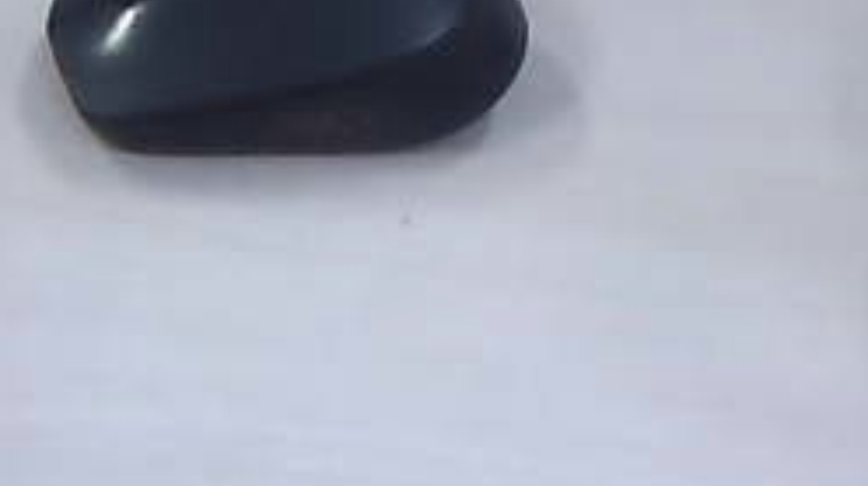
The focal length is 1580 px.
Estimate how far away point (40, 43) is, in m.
0.346
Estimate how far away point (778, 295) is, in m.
0.300
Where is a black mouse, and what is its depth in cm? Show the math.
Pixel: (288, 29)
Opposite edges: (51, 46), (523, 19)
Apparent size = √((523 - 51)² + (46 - 19)²) = 473 px
True size ≈ 9.6 cm
Distance from the camera = focal length × true size / apparent size = 1580 × 9.6 / 473 = 32.1 cm
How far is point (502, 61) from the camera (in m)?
0.322
